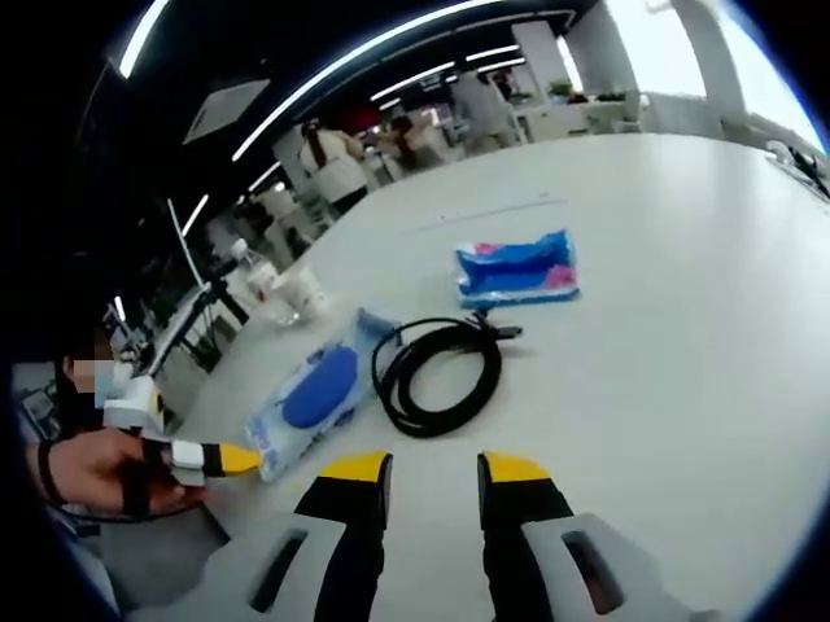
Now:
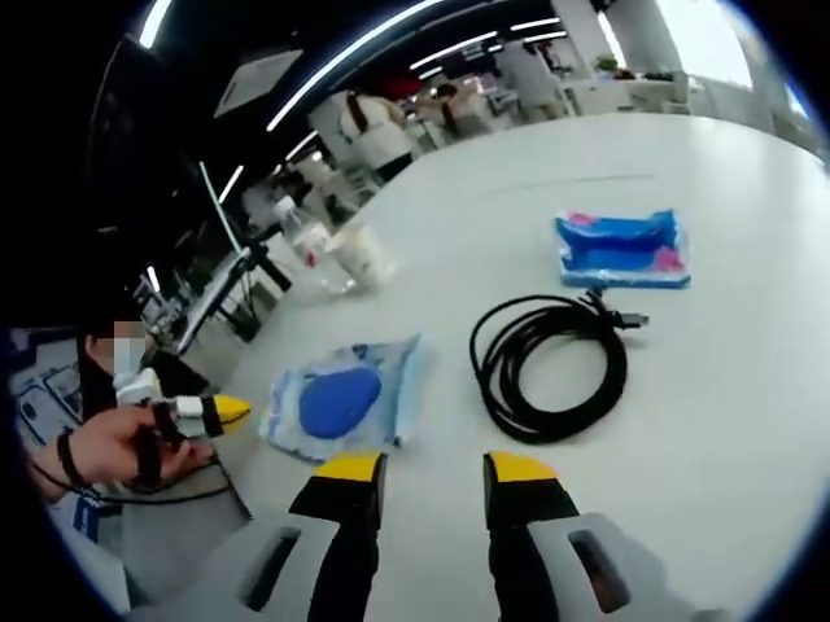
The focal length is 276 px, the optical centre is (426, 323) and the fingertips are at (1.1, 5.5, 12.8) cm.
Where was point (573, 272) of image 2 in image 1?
[469, 296]
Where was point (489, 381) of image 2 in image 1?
[391, 391]
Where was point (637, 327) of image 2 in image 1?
[512, 338]
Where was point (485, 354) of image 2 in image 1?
[385, 370]
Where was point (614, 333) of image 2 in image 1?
[495, 345]
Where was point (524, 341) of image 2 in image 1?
[416, 357]
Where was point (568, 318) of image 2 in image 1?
[455, 335]
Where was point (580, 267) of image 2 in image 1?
[476, 291]
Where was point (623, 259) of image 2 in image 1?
[515, 280]
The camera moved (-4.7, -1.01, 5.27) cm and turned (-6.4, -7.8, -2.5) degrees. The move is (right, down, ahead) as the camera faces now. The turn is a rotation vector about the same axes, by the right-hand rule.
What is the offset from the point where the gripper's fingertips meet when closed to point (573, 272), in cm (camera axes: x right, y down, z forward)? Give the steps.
Same point in image 1: (469, 296)
Lens distortion: too large to triangulate
Depth ~ 21.3 cm
Right of the camera ~ 12.8 cm
Down from the camera ~ -4.4 cm
Offset = (right, down, depth) - fingertips = (12.8, -4.4, 21.3) - (1.1, 5.5, 12.8) = (11.7, -9.9, 8.5) cm
Between the fingers? no
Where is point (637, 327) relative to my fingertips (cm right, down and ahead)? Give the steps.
Same point in image 1: (512, 338)
Lens distortion: too large to triangulate
Depth ~ 14.4 cm
Right of the camera ~ 14.0 cm
Down from the camera ~ 0.2 cm
Offset = (right, down, depth) - fingertips = (14.0, 0.2, 14.4) - (1.1, 5.5, 12.8) = (12.9, -5.3, 1.6) cm
Between the fingers? no
